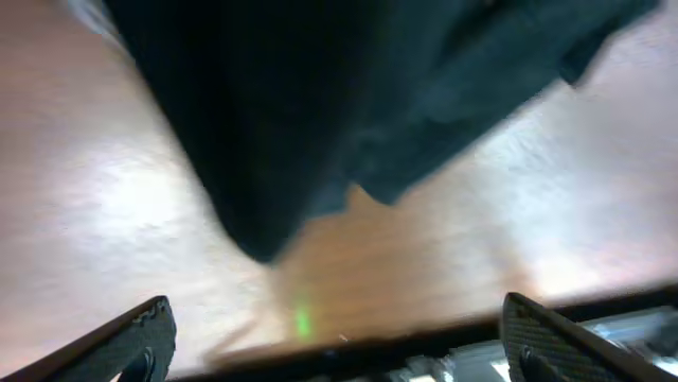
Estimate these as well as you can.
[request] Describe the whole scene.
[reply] A blurry, dark, teal-black piece of fabric extends from the top of the view over a shiny brown surface that looks like wood. Dark gripper fingers show at the lower left and lower right corners. A small green glow and a dark edge are visible near the bottom.
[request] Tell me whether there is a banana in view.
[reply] No, there is no banana in view.
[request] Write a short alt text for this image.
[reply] Dark cloth over a shiny wooden surface
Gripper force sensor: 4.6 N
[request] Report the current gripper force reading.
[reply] The gripper force reading is 4.6 N.
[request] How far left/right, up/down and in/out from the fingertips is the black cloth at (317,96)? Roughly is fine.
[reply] left 0.01 m, up 0.04 m, forward 0.08 m
